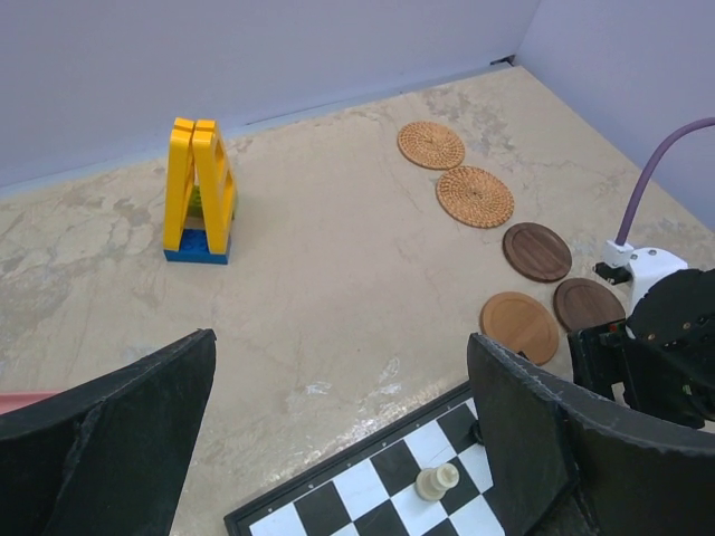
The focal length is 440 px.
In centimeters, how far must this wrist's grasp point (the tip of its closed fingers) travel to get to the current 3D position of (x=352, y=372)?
29.5

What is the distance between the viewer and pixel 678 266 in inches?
13.87

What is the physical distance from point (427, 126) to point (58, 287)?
0.516 metres

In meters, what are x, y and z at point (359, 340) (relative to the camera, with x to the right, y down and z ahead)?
(-0.006, 0.071, 0.453)

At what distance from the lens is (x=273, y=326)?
0.447 m

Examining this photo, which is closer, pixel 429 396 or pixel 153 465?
pixel 153 465

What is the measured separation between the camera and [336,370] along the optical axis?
17.01 inches

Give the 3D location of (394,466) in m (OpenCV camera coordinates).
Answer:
(0.026, 0.167, 0.372)

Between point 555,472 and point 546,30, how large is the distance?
0.880m

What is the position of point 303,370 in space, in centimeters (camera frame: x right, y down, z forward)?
(-6.0, 9.7, 42.7)

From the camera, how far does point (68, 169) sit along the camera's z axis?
0.525 m

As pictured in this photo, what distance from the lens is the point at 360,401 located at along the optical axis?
41.9cm

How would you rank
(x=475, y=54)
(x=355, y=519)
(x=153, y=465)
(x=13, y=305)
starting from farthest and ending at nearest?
(x=475, y=54) → (x=13, y=305) → (x=355, y=519) → (x=153, y=465)

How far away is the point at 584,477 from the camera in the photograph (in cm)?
7.2

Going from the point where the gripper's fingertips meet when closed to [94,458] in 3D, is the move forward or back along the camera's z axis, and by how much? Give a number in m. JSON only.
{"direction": "back", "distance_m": 0.068}

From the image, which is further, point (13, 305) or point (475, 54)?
point (475, 54)

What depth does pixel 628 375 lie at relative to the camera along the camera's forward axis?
349 millimetres

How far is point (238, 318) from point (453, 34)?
1.898ft

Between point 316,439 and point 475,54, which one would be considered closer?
point 316,439

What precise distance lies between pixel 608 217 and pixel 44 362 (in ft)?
2.277

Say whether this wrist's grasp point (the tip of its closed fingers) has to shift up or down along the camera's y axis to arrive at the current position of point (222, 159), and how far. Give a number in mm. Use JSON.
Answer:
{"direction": "up", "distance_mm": 135}

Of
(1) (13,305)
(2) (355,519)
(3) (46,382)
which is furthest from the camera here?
(1) (13,305)

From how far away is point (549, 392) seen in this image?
0.304 feet

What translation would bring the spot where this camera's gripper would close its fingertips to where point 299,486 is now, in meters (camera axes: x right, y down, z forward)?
(-0.045, 0.151, 0.205)

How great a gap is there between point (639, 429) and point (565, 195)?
2.029 ft

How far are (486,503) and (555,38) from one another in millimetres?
760

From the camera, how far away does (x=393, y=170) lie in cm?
59.7
